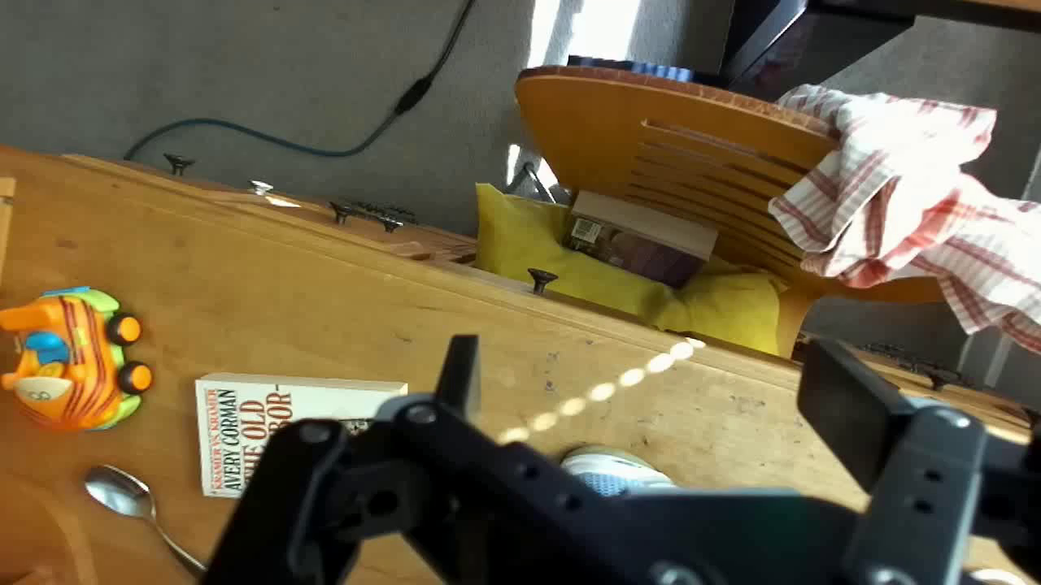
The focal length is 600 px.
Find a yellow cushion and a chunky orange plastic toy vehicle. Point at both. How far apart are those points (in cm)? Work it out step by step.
Yellow cushion: pixel (720, 307), depth ~ 70.6 cm
Chunky orange plastic toy vehicle: pixel (74, 383), depth ~ 48.2 cm
Difference in the image plane ~ 59.8 cm
Depth difference = 70.6 - 48.2 = 22.4 cm
Straight-line distance = sqrt(difference in the image plane**2 + depth difference**2) = sqrt(59.8**2 + 22.4**2) = 63.9 cm
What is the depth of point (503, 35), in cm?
119.2
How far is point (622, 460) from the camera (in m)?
0.48
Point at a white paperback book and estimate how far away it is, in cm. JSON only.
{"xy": [247, 405], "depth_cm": 50.7}
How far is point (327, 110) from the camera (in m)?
1.26
